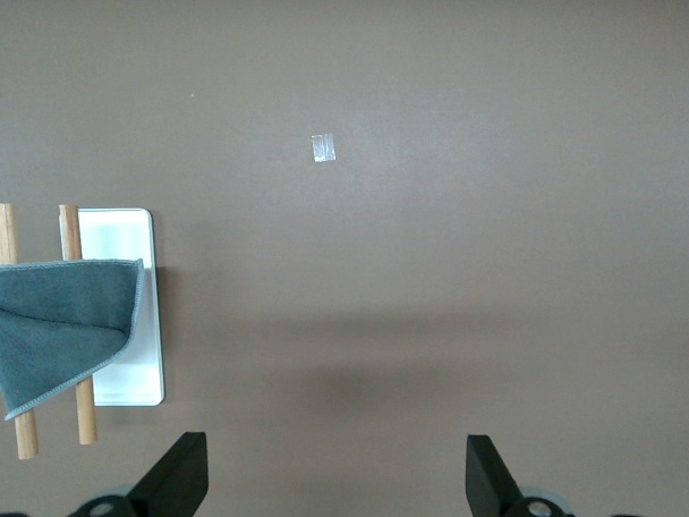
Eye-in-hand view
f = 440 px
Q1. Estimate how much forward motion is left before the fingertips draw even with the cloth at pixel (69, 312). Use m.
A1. around 0.260 m

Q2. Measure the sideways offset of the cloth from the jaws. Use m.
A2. left by 0.279 m

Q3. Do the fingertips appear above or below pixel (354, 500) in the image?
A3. above

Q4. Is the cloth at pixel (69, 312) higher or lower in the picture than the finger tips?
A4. higher

